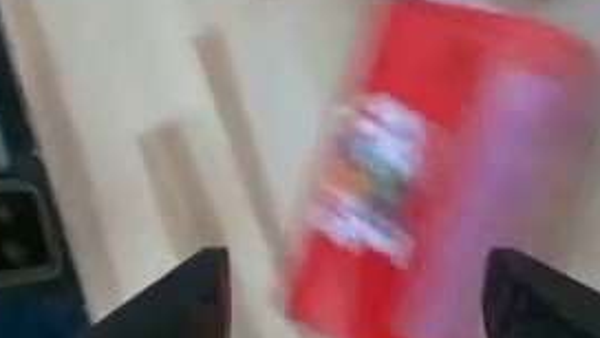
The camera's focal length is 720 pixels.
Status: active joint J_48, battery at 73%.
Does the camera see the spot at (x=164, y=259) from a shorter distance than the spot at (x=446, y=188)?
Answer: no
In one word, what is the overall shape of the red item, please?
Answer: Rectangular
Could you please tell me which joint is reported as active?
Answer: Joint J_48.
Using depth, how far is the spot at (x=446, y=188) from the spot at (x=508, y=47)?
Answer: 1.1 inches
At what distance from the camera does the spot at (x=71, y=47) appear?
Answer: 13.0 inches
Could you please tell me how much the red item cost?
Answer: Sorry, the photo can't show its price.
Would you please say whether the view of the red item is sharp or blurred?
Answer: The red item looks blurred.
If I'm looking through this camera, how far away is the spot at (x=102, y=206)?
Answer: 12.7 inches
